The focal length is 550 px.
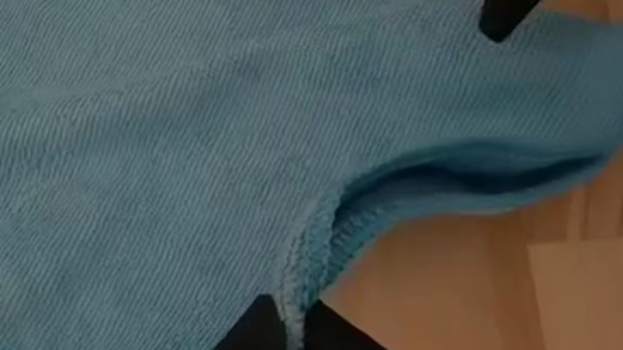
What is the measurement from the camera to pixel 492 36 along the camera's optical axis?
0.163m

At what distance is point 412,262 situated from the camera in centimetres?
19.0

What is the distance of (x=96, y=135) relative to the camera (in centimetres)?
19.1

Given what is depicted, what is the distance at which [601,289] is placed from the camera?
191 mm

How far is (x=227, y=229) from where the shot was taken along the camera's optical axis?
18.0 cm

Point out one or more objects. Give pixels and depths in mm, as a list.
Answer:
- blue towel (122, 140): 191 mm

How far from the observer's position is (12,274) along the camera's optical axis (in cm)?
17.6

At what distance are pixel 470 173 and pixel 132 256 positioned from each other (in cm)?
11.0

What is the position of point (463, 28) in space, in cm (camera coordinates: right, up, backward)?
(5.0, 4.8, -19.8)

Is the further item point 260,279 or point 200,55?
point 200,55

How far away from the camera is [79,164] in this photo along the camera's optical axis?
19.0 centimetres

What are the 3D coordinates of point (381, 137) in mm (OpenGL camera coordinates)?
(22, 12, -189)

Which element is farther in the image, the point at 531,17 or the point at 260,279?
the point at 531,17

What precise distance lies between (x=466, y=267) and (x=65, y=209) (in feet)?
0.456

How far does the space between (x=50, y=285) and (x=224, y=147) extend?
7.6 cm

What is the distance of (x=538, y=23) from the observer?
197 millimetres
